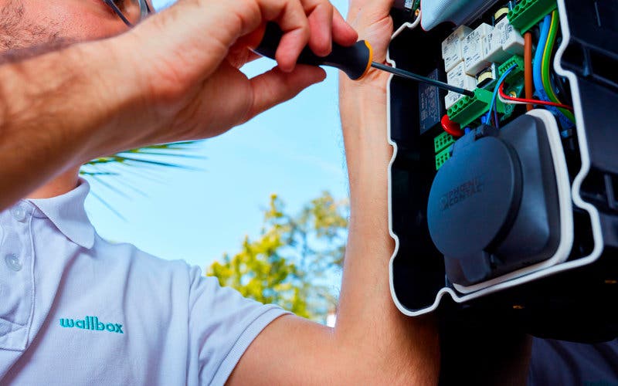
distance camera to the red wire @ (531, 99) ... 51.4 cm
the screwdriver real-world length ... 15.3 cm
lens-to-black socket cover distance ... 47.9 cm
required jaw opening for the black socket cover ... 7.9 cm
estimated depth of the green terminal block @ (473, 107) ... 58.1 cm
